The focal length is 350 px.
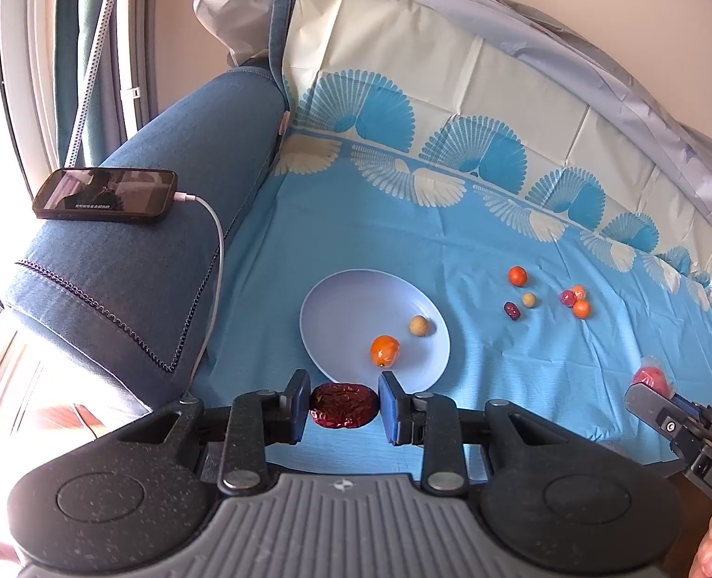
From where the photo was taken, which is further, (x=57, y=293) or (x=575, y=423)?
(x=575, y=423)

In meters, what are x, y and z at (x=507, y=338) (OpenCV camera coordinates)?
(0.234, 0.076, 0.496)

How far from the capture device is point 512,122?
0.671 metres

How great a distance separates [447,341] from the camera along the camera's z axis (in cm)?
43.9

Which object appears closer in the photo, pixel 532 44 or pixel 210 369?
pixel 210 369

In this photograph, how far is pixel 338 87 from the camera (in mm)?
632

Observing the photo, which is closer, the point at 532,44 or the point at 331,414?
the point at 331,414

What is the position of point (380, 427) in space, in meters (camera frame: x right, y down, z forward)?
(0.028, 0.156, 0.369)

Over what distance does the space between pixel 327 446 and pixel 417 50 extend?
72.3 cm

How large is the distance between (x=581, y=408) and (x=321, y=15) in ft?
2.836

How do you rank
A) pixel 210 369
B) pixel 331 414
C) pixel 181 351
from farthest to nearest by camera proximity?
pixel 210 369 > pixel 181 351 > pixel 331 414

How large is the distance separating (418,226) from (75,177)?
0.548 metres

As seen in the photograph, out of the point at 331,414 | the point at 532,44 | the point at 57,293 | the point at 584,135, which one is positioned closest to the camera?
the point at 331,414

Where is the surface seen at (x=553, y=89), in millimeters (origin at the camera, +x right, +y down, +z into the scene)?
(456, -460, 606)

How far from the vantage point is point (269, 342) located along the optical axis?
1.298ft

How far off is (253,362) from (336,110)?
549 mm

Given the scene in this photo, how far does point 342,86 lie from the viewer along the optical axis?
0.631 metres

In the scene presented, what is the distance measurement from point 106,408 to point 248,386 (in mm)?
174

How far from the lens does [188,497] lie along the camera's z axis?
0.050 meters

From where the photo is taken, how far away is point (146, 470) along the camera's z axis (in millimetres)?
54

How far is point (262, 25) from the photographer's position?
0.569 meters

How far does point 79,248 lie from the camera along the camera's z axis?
0.234 meters

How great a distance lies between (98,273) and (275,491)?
275 millimetres
